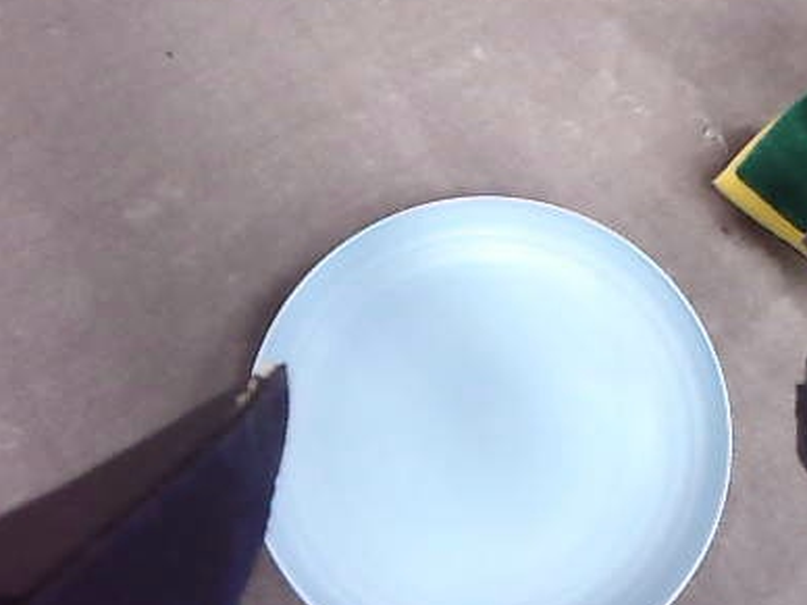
Where's the plate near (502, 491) relative to you, gripper frame, all three ways?
1.8 centimetres left, 18.2 centimetres down, 21.5 centimetres forward

distance left right from fingers to the sponge?
12.0 centimetres right

How far ahead of your fingertips is the sponge, counting only the way the gripper faces?
31.9 centimetres

